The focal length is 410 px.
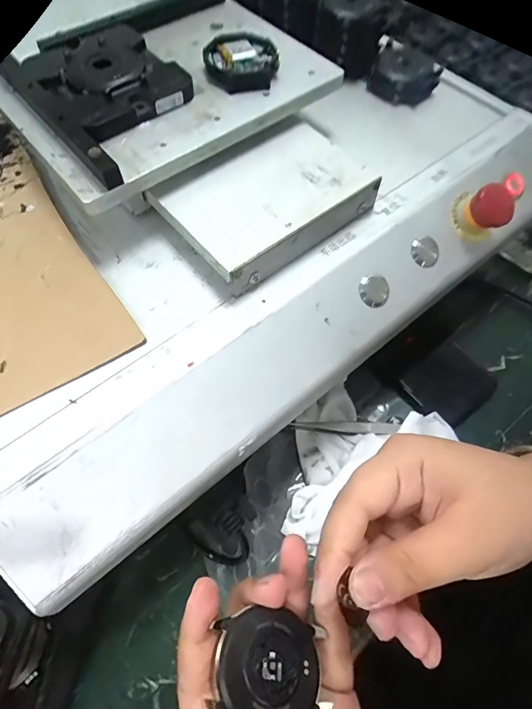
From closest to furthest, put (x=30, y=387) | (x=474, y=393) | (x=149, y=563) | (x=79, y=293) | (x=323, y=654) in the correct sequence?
(x=323, y=654)
(x=30, y=387)
(x=79, y=293)
(x=149, y=563)
(x=474, y=393)

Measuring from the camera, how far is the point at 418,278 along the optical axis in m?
0.275

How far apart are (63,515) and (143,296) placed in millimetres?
124

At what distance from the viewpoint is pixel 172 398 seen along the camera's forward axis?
0.217m

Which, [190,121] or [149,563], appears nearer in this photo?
[190,121]

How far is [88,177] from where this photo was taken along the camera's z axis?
0.230m

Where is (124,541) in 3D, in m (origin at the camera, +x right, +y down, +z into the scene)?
(-0.071, 0.094, 0.205)

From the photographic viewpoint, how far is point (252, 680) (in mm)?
163

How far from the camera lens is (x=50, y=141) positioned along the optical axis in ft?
0.803

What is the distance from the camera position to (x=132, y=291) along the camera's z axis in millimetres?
244

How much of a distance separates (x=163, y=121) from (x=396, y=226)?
162mm

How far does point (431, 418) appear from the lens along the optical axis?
350 millimetres

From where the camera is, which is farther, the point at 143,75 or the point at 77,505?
the point at 143,75

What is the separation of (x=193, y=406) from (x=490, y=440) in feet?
0.908

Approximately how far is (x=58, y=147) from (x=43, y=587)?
9.37 inches

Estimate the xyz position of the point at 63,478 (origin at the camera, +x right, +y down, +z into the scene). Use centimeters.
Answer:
(-9.8, 6.0, 19.8)

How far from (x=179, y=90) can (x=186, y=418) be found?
20.3 cm

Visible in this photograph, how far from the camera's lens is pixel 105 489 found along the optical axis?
204 millimetres

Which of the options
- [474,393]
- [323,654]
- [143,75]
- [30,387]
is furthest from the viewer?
[474,393]

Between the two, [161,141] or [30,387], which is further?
[161,141]

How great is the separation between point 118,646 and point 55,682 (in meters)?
0.039

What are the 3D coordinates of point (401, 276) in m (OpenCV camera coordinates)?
(0.090, -0.052, 0.271)

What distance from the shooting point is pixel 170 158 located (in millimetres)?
239
